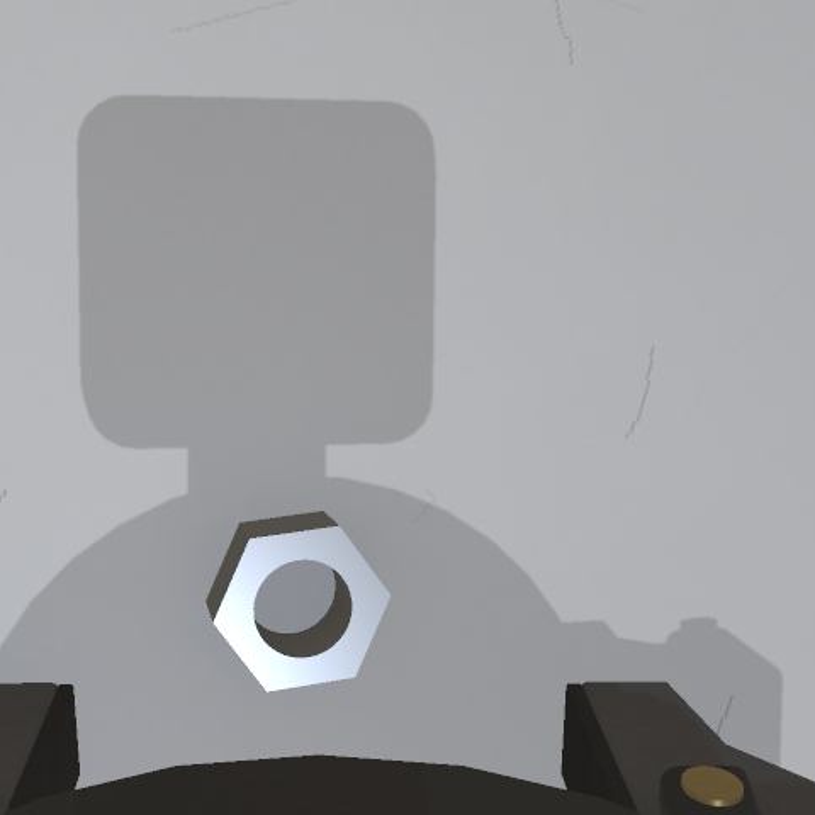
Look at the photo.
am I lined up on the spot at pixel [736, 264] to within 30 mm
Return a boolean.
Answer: False
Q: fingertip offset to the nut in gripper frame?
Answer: Left: 1 mm, up: 4 mm, forward: 10 mm.
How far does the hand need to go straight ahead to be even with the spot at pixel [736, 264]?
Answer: Approximately 31 mm.
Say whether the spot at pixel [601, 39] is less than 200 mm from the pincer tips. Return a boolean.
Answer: True
